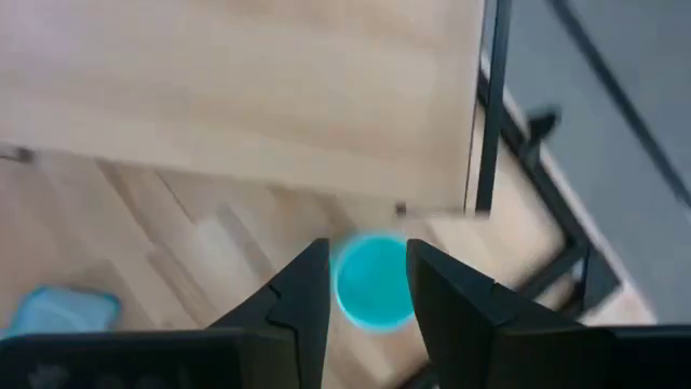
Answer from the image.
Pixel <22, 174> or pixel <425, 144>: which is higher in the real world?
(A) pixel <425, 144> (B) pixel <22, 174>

A

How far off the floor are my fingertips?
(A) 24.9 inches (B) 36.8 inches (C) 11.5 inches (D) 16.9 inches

C

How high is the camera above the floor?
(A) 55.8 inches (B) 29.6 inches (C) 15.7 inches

C

